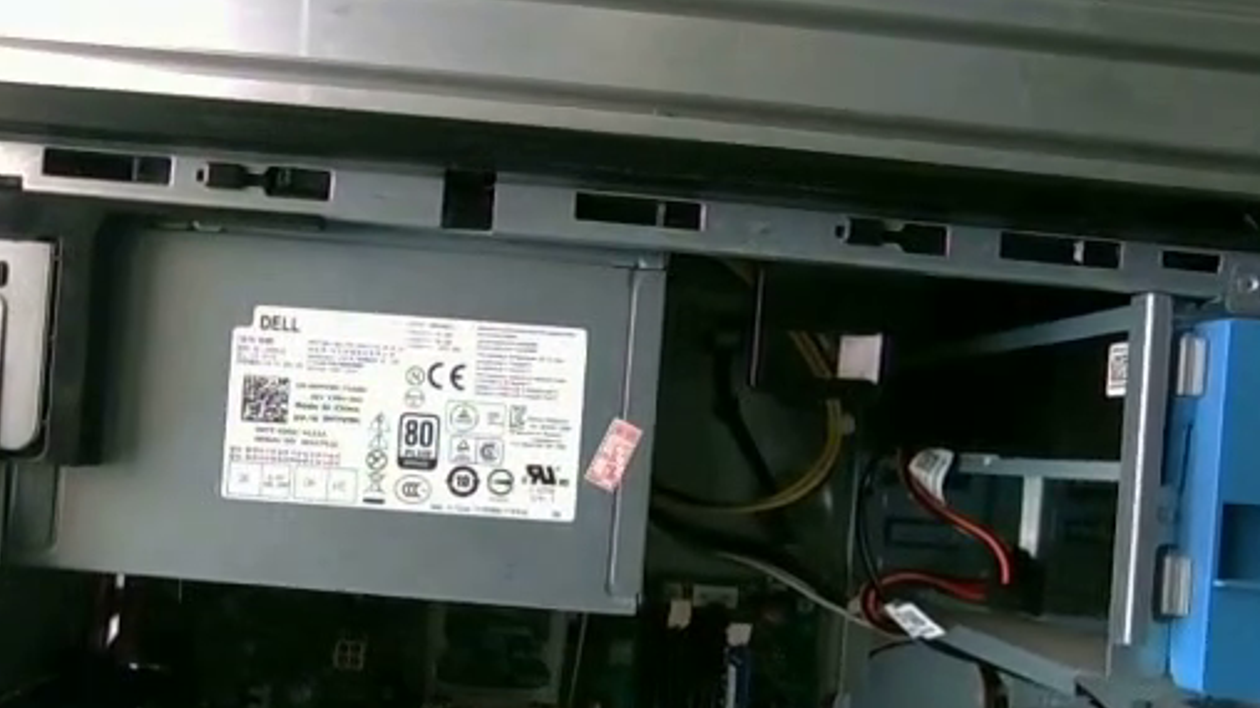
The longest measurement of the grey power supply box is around 11.8 centimetres.
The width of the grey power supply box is 7.8 centimetres.
